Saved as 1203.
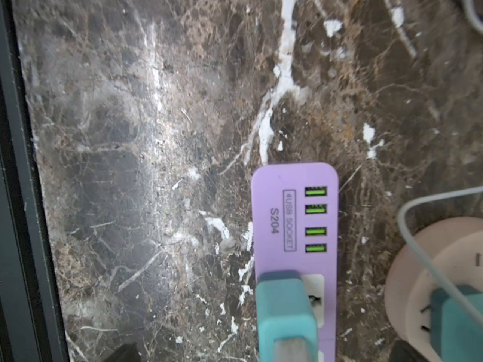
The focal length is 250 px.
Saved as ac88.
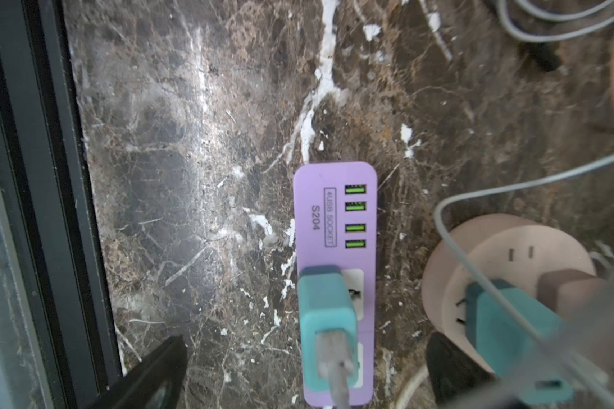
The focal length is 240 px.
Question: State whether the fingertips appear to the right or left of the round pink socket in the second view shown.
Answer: Left

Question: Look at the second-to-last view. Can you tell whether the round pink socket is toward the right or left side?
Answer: Right

